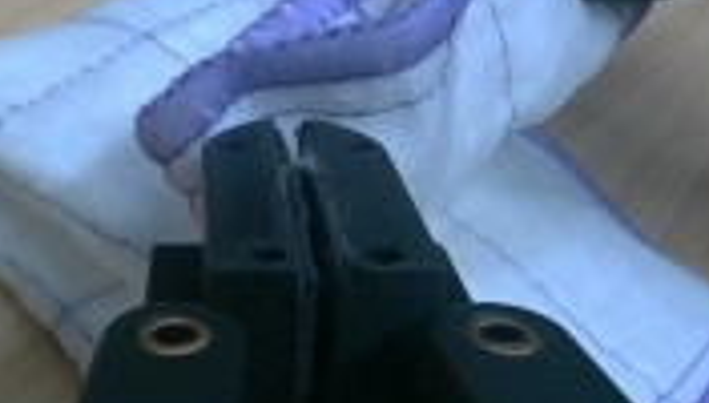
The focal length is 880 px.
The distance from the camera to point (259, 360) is 0.08 m.
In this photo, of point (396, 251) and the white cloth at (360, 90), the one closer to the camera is point (396, 251).
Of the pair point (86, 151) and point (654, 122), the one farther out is point (654, 122).
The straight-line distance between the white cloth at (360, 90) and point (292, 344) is 0.05 m.
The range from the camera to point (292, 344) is 0.08 m.
